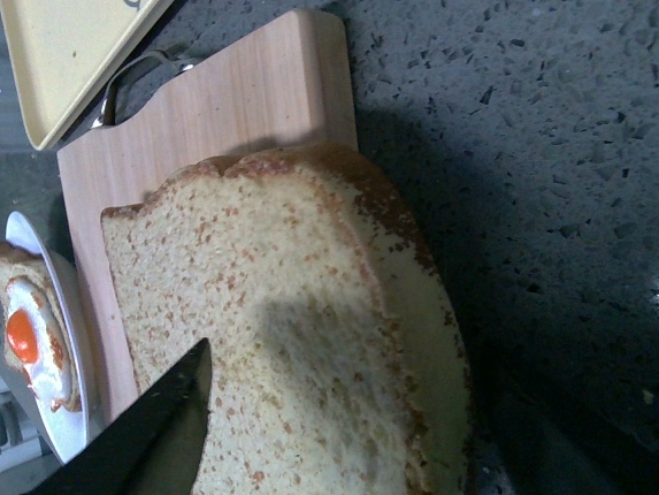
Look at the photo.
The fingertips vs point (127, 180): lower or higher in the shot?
lower
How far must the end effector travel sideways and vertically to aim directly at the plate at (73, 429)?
17.8cm left / 21.8cm down
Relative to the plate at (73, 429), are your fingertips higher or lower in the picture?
higher
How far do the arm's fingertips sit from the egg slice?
approximately 31.3cm
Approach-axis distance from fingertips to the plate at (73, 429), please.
approximately 15.0cm
